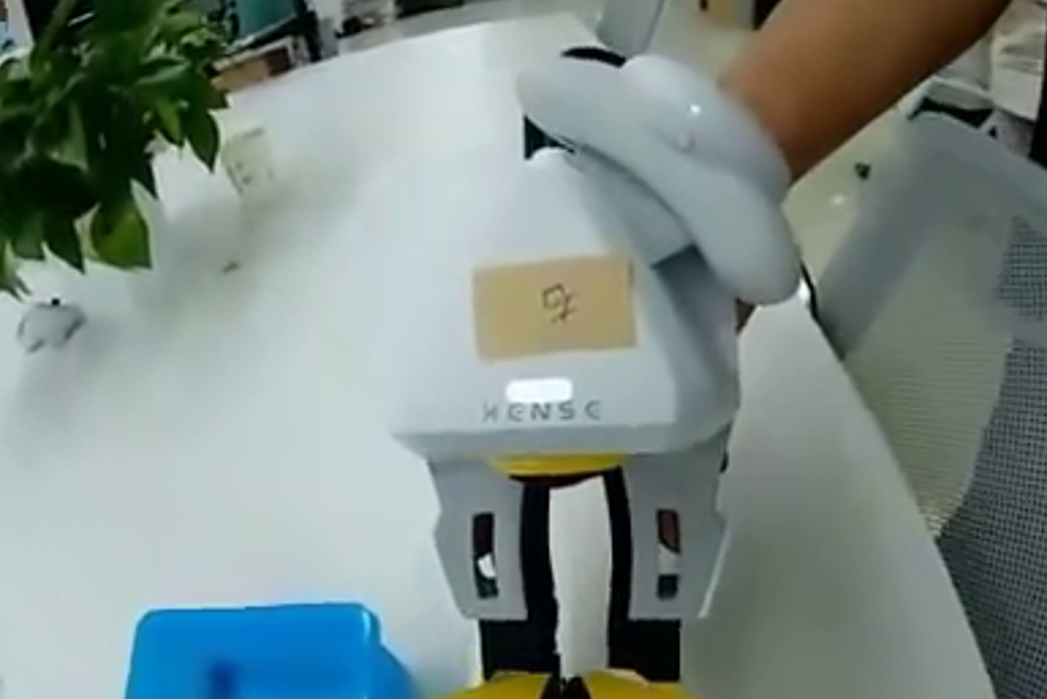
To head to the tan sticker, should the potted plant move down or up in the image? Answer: Down
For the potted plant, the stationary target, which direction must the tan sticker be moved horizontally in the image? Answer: Left
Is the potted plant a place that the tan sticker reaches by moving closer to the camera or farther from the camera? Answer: Farther
